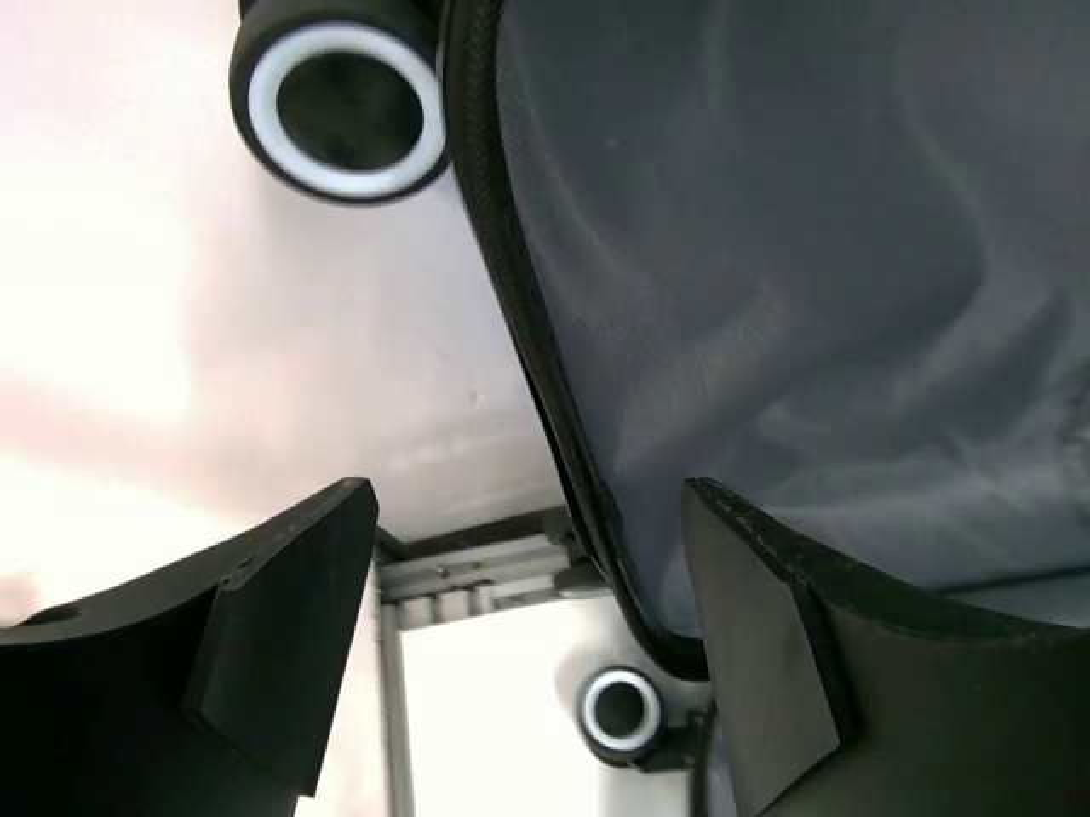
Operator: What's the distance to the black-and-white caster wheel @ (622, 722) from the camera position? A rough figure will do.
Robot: Approximately 41 cm
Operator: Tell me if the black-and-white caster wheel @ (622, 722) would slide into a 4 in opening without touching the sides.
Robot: Yes
